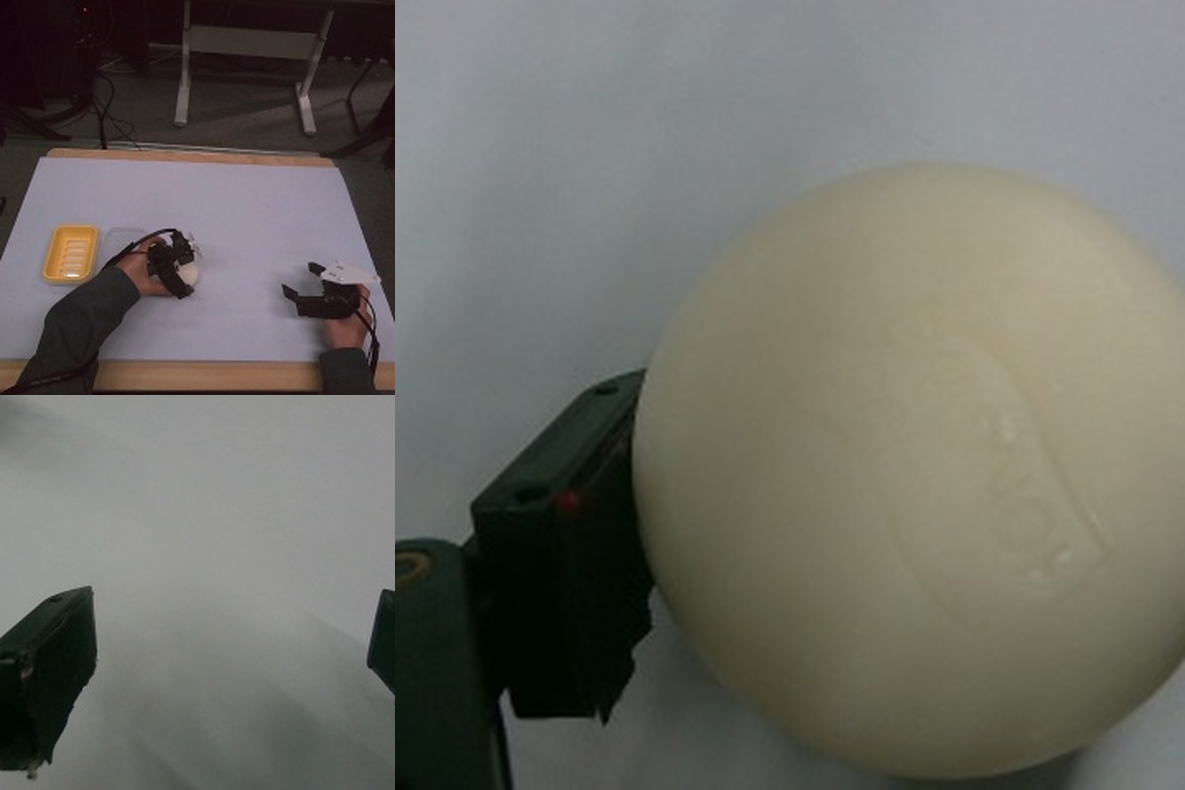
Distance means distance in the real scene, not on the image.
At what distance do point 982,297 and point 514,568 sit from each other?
5.0cm

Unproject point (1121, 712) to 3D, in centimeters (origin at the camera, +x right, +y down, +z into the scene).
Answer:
(3.0, 2.9, 6.2)

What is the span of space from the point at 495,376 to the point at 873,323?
0.240 feet

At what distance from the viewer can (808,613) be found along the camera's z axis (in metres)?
0.06

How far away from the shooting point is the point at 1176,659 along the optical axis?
0.06 meters

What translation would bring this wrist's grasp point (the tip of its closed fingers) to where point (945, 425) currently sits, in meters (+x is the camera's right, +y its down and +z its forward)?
(-0.005, -0.005, -0.050)

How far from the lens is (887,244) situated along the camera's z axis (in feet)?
0.22

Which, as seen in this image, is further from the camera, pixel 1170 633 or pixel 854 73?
pixel 854 73

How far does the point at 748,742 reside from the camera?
10.8cm

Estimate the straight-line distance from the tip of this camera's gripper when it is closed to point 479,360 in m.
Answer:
0.07

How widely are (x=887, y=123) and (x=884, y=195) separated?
1.82 inches

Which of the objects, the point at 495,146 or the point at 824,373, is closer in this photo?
the point at 824,373

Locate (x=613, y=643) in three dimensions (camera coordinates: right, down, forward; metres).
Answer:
(-0.018, 0.026, 0.077)

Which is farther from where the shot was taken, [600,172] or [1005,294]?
[600,172]

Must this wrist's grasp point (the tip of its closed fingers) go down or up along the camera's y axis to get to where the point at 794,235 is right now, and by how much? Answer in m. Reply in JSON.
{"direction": "up", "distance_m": 0.023}

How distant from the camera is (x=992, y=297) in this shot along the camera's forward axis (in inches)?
2.51

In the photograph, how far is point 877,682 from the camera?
0.06m

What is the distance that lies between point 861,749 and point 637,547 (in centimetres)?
3.4

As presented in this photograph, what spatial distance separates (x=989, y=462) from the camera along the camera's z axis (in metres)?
0.06

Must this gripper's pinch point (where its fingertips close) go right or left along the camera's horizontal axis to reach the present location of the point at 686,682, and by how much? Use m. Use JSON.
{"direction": "left", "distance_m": 0.035}

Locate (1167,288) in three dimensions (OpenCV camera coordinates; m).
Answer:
(0.038, -0.011, 0.068)

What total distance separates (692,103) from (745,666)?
85mm

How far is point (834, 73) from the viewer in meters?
0.11

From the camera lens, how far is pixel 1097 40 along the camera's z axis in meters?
0.11

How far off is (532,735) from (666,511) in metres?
0.06
